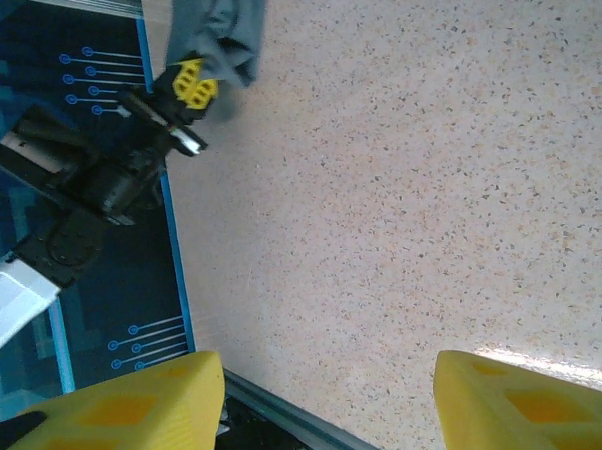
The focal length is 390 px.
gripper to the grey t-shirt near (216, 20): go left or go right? left
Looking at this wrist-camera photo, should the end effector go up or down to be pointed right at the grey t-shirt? up
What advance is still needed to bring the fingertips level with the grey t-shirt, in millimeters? 404
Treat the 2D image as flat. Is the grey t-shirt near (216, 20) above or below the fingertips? above
